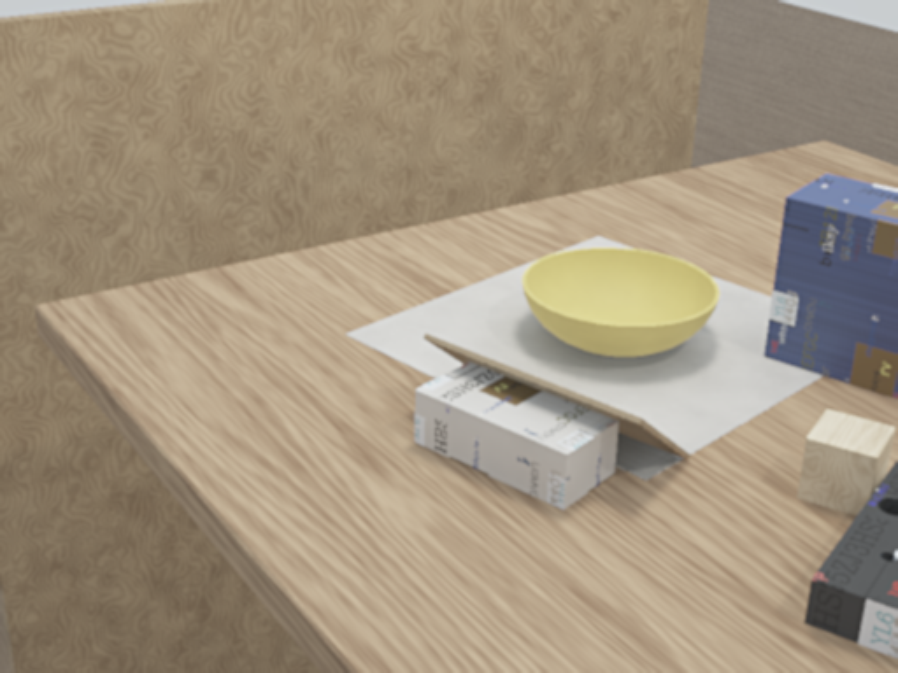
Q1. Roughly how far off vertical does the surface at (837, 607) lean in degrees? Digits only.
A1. 0

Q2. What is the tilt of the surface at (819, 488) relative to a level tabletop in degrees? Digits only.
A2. 90

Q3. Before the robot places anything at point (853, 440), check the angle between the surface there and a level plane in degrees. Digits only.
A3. 1

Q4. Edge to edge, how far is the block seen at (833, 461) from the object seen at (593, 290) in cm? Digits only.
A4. 15

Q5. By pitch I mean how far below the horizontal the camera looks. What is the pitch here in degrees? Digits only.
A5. 26

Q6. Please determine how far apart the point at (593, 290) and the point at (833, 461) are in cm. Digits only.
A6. 32

